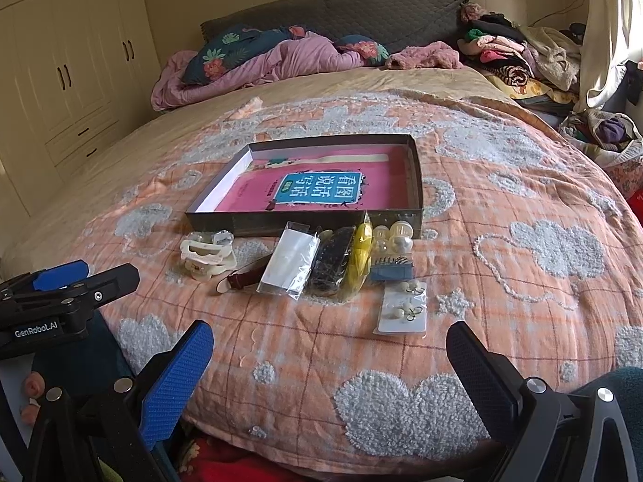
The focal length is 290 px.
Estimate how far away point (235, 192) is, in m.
0.447
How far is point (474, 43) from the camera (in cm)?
123.6
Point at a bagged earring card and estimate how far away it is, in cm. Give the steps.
Location: (404, 311)
Opposite edges: (381, 307), (427, 307)
Span in the image = 427 − 381 = 46 px
True span ≈ 4.1 cm
Distance from the camera = focal length × true span ÷ span in the image = 290 × 4.1 ÷ 46 = 25.8 cm
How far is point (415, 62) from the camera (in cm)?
127.5
